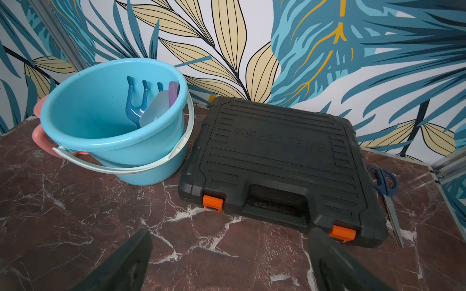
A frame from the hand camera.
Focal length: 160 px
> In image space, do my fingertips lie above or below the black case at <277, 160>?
Below
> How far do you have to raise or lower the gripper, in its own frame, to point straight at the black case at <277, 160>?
Down: 0.089 meters
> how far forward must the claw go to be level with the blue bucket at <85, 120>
0.230 meters
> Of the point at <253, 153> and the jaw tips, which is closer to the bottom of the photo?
The jaw tips
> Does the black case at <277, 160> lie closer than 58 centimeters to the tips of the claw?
Yep
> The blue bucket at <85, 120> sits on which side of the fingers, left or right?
Left
